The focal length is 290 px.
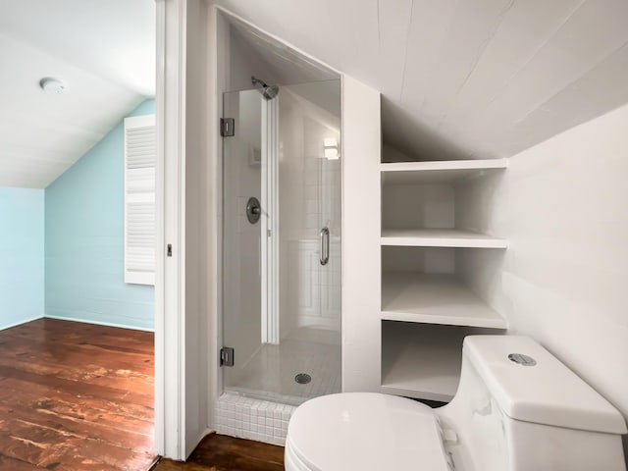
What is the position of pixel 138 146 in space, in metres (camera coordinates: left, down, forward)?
(1.65, -0.84, 2.72)

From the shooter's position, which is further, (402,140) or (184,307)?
(402,140)

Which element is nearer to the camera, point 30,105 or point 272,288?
point 272,288

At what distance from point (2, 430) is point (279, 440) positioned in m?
1.41

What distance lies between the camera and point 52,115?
2.35 meters

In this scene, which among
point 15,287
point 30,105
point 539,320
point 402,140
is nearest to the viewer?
point 539,320

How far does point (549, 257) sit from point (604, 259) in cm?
23

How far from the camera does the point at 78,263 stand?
3018 millimetres

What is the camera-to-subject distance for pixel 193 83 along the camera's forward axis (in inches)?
52.4

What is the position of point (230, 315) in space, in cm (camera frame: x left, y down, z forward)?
(44, 42, 152)

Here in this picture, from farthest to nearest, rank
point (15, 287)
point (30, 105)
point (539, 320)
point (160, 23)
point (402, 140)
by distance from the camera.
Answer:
1. point (15, 287)
2. point (30, 105)
3. point (402, 140)
4. point (160, 23)
5. point (539, 320)

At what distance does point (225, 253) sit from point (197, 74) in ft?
2.86

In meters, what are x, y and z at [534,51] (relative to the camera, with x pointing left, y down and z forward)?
(-0.47, -0.39, 0.61)

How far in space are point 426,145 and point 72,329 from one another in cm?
355

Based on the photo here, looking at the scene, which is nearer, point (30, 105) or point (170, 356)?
point (170, 356)

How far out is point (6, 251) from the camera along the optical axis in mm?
2818

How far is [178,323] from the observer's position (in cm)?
128

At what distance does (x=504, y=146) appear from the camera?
3.52 ft

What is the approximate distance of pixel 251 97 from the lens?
1540 millimetres

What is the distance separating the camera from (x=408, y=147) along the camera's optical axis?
1898 mm

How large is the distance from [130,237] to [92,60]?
1.48 m

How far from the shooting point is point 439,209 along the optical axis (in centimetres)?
209

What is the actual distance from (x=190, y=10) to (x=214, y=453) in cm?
202
